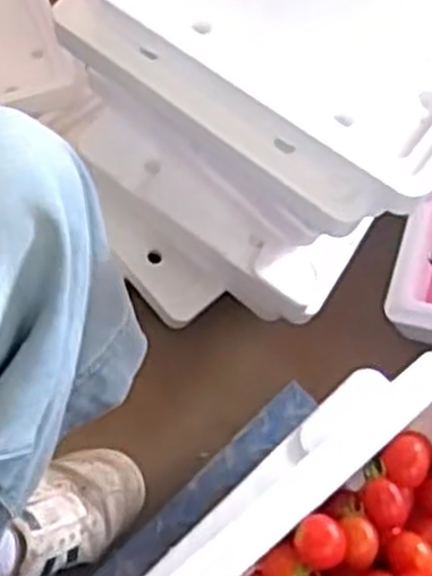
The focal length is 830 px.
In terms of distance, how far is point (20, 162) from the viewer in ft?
1.241

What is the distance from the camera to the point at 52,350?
41.5cm

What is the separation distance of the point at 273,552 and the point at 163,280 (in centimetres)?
39.0

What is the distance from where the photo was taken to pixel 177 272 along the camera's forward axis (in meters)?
0.838

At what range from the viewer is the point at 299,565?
1.577 feet

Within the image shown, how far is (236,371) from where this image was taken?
0.843 metres

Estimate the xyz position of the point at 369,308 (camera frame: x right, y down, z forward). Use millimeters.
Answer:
(147, 17, 832)

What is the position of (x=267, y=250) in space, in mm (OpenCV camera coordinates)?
(46, -36, 762)

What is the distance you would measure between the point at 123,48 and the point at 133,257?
1.019ft

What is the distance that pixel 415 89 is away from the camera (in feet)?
1.812

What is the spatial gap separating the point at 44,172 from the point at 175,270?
1.507ft

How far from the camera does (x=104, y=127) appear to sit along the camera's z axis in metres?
0.788

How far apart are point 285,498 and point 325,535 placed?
0.028 m

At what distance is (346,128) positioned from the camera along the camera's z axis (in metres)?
0.537

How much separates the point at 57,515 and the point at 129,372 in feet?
0.520

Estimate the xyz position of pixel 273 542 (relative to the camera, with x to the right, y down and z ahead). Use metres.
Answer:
(0.030, 0.133, 0.480)

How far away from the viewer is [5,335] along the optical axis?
0.406 metres

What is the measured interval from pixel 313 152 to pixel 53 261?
8.63 inches
